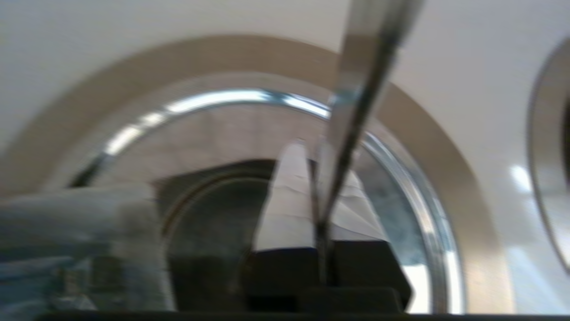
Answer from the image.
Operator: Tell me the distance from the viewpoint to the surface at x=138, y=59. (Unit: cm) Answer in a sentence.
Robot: The surface at x=138, y=59 is at a depth of 18.1cm.
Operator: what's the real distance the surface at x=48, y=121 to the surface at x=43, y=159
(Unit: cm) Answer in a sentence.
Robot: The vector from the surface at x=48, y=121 to the surface at x=43, y=159 has a length of 2.3cm.
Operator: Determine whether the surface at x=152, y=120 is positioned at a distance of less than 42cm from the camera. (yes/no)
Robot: yes
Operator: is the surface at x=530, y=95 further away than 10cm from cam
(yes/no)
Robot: yes
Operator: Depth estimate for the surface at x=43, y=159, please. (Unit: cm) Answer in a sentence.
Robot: Measured from the camera, the surface at x=43, y=159 is 16.1cm away.
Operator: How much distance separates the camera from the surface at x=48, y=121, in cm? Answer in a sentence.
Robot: The camera is separated from the surface at x=48, y=121 by 16.6cm.
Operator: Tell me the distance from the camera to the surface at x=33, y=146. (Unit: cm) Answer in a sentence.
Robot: The camera sees the surface at x=33, y=146 at a depth of 16.2cm.
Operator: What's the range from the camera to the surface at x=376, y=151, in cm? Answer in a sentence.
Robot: The scene depth at the surface at x=376, y=151 is 18.7cm.
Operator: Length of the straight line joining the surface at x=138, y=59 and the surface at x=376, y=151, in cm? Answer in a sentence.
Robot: Measured in 3D, the distance from the surface at x=138, y=59 to the surface at x=376, y=151 is 16.2cm.
